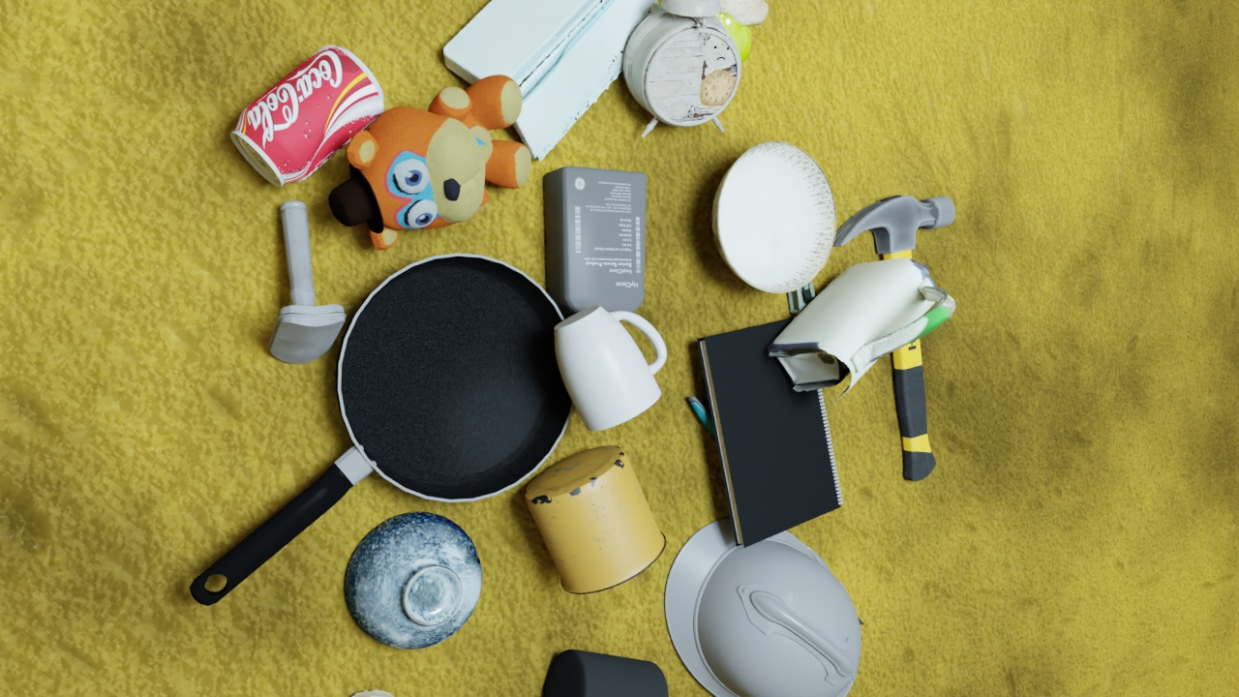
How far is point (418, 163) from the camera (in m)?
0.657
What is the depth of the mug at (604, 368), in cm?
75.8
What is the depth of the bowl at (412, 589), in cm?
72.7
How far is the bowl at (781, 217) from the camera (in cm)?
87.7
